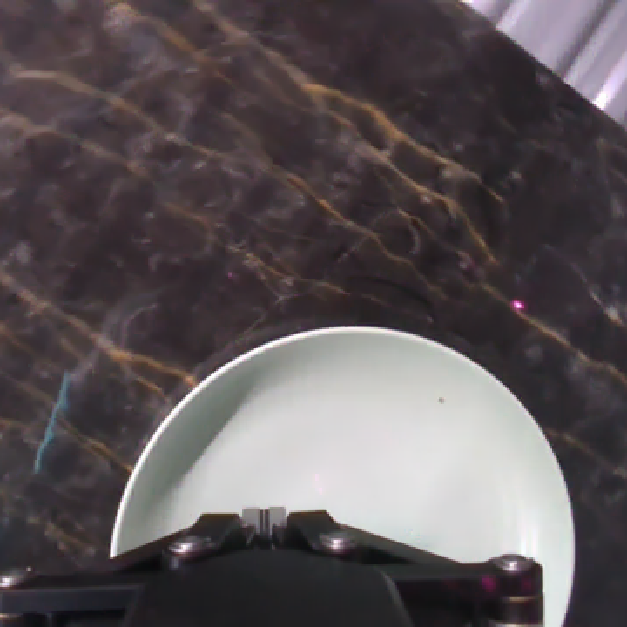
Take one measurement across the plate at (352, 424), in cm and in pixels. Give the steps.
Physical span: about 17.5 cm
Opposite edges: (160, 427), (566, 493)
Apparent span = sqrt((566 - 160)^2 + (493 - 427)^2) = 411 px
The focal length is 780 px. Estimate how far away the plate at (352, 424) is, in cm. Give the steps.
Depth = focal length * physical span / apparent span = 780 * 17.5 / 411 = 33.2 cm
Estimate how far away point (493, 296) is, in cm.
36.1
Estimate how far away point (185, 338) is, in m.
0.344
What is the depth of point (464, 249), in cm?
35.9
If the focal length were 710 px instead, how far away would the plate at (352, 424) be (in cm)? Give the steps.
Depth = focal length * physical span / apparent span = 710 * 17.5 / 411 = 30.2 cm
